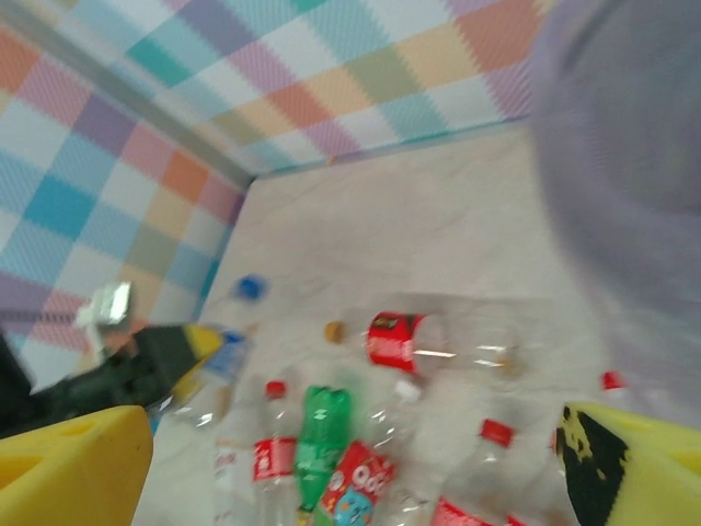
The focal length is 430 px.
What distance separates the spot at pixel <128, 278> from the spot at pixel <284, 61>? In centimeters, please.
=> I'd say 49.0 cm.
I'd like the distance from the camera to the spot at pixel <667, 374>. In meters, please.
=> Approximately 0.141 m.
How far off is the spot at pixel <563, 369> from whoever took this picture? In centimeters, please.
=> It's roughly 42.9 cm from the lens.
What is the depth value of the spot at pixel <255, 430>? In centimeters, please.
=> Somewhere near 64.8 cm.
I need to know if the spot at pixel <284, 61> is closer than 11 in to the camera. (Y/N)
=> N.
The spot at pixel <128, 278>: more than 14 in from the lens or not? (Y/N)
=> Y.
